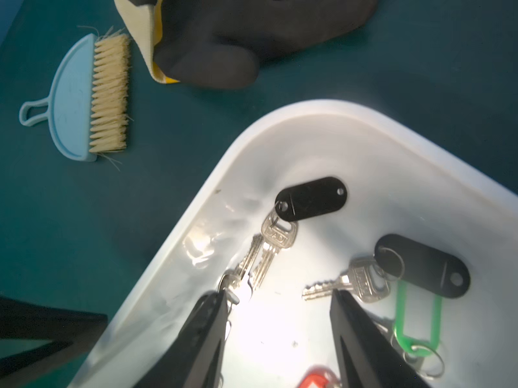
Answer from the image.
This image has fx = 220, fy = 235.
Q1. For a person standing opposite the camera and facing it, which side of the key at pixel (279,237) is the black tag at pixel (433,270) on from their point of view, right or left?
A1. Left

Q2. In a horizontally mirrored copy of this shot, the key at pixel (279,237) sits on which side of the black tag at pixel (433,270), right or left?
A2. Right

